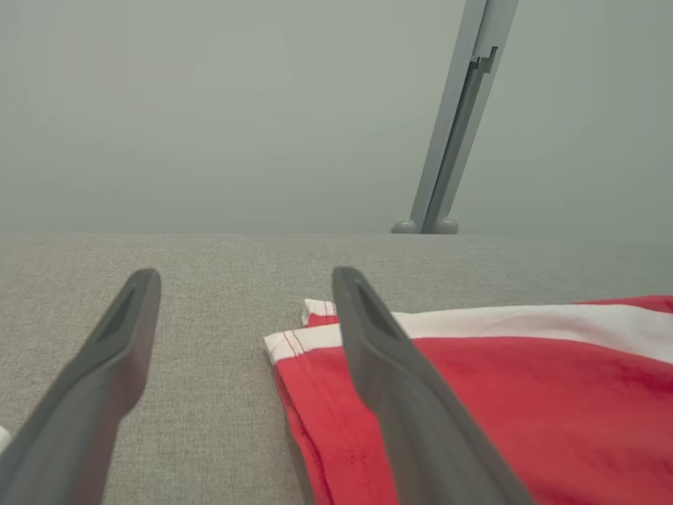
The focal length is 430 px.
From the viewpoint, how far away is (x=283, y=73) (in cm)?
57.4

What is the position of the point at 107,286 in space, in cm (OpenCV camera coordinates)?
(-15.5, 2.4, 27.2)

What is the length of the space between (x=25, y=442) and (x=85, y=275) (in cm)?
26.3

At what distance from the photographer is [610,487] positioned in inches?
6.61

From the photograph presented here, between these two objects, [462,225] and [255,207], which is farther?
[462,225]

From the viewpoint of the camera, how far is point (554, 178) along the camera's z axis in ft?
2.56

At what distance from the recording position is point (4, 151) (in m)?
0.51

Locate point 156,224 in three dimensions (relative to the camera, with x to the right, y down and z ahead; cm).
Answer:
(-27.3, -4.3, 62.3)

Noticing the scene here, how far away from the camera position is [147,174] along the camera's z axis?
1.922 feet

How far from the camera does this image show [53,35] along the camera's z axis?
0.47 metres

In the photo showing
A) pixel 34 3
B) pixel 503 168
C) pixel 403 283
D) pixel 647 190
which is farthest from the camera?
pixel 647 190

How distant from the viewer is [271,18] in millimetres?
535

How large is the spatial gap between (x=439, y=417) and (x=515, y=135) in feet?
2.40

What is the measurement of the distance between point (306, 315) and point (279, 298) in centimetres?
2.8

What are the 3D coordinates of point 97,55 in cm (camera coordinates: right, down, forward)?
(-29.7, -24.8, 49.3)

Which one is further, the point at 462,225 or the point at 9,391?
the point at 462,225

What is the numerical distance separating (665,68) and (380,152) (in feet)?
1.45

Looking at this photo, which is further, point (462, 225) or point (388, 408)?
point (462, 225)

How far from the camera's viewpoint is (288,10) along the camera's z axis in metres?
0.54

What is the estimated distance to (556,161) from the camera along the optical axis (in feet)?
2.51

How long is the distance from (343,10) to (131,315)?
1.892 ft

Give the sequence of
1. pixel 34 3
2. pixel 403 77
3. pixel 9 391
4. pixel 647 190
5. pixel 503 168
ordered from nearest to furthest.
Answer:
1. pixel 9 391
2. pixel 34 3
3. pixel 403 77
4. pixel 503 168
5. pixel 647 190

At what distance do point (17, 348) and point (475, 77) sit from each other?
0.66 metres
